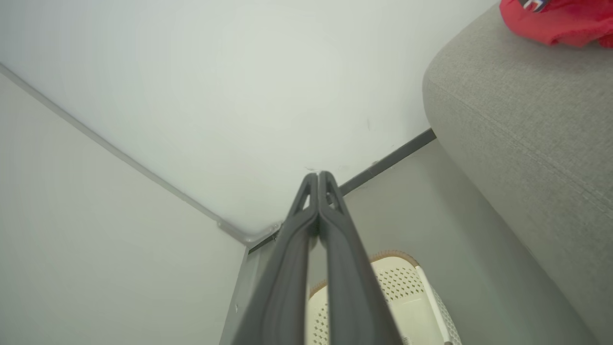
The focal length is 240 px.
Estimate depth: the spot at x=205, y=170.
94.3 centimetres.

Estimate depth: the spot at x=510, y=87.
25.6 centimetres.

Estimate depth: the spot at x=184, y=152.
89.5 centimetres.

Estimate depth: the spot at x=124, y=94.
76.3 centimetres.

Estimate depth: the spot at x=460, y=249.
54.7 centimetres.

